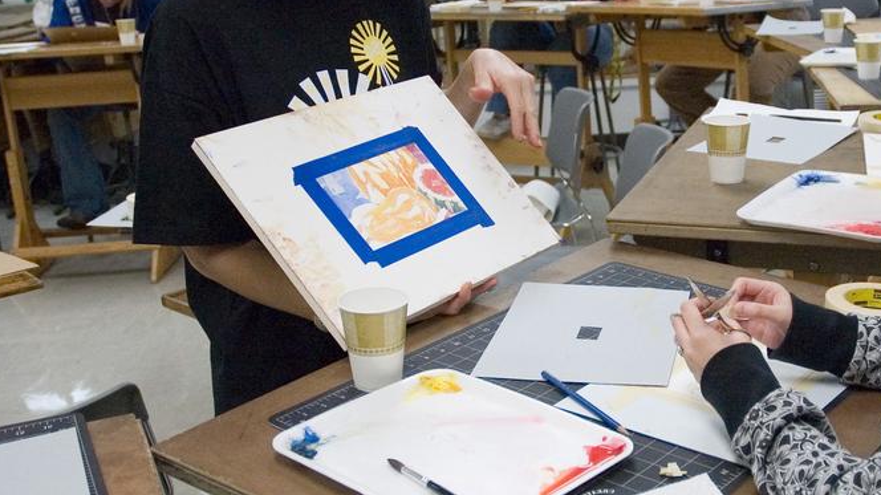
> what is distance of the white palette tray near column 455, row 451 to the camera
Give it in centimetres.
~141.0 cm
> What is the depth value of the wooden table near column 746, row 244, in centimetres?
~207.5 cm
